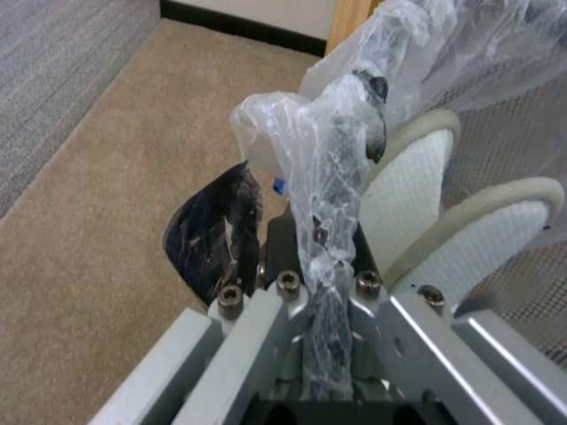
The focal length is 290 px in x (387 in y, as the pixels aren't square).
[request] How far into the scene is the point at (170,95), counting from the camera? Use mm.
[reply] About 729 millimeters.
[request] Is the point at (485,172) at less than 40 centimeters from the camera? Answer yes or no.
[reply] Yes.
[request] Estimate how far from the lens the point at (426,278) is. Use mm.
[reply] Maybe 143 millimeters.
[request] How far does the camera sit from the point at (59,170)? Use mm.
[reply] Approximately 544 millimeters.
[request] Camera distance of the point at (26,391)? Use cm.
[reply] Around 35.0 centimeters.
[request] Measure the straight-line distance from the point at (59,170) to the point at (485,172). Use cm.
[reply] About 66.4 centimeters, straight-line.
